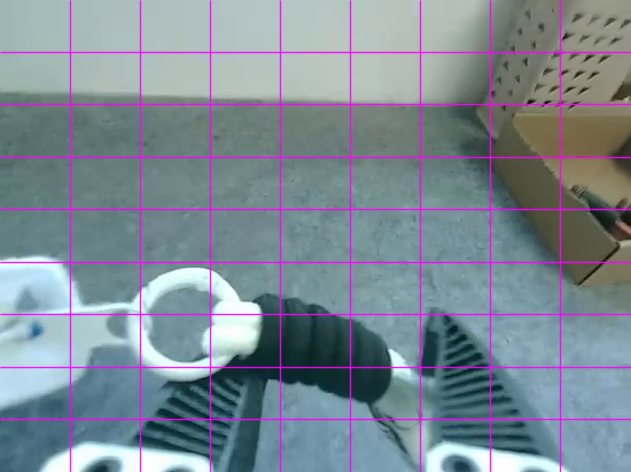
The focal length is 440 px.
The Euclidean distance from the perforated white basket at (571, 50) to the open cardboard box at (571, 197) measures 146 mm.
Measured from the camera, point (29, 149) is 340 mm away.
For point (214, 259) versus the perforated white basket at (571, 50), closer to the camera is point (214, 259).
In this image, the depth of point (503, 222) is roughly 382 mm.
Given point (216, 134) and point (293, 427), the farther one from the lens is point (216, 134).
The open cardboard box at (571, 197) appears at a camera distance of 353 mm.
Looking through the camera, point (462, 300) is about 319 mm away.
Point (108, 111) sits 387 mm from the camera.
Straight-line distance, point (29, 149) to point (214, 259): 175 mm.
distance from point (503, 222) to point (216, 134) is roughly 261 mm
